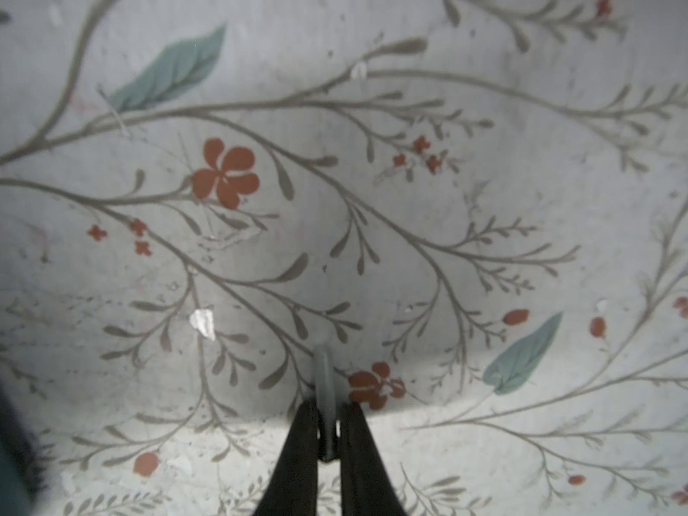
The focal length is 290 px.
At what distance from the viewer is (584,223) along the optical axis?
8.9 centimetres

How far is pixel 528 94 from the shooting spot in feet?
0.24

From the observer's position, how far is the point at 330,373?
9.1 centimetres

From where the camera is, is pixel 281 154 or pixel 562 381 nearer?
pixel 281 154

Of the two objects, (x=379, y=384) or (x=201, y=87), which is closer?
(x=201, y=87)

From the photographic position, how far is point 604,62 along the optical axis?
0.07m

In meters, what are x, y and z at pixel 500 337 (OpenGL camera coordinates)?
(0.051, -0.024, -0.098)

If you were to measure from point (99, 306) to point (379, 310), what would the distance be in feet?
0.26

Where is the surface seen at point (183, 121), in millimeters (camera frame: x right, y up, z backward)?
(-37, 30, -65)

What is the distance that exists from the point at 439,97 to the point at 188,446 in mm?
124

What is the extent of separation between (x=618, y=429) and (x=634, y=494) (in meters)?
0.04

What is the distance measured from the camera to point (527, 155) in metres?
0.08

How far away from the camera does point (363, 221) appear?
79mm

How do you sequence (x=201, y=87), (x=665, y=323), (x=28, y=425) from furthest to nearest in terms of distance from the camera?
1. (x=665, y=323)
2. (x=28, y=425)
3. (x=201, y=87)

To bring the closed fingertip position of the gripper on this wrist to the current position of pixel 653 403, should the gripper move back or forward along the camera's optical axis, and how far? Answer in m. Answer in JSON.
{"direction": "forward", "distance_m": 0.023}

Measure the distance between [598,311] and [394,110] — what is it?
0.09 meters

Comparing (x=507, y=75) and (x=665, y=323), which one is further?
(x=665, y=323)

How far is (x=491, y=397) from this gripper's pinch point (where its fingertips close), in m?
0.06

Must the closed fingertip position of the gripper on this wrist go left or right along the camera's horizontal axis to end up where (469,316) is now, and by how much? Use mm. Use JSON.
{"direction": "right", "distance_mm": 43}

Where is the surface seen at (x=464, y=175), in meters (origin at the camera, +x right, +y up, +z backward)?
(0.032, 0.021, -0.079)

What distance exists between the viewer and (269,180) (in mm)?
72

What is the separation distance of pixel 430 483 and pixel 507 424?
3.7 centimetres

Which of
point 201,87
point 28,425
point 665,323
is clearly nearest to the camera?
point 201,87

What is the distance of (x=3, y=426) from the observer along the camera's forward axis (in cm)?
8.4

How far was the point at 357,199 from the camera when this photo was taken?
7.7cm

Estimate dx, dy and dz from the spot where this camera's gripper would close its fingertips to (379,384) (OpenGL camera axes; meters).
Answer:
(0.015, 0.010, -0.002)

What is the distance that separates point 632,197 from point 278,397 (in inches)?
4.78
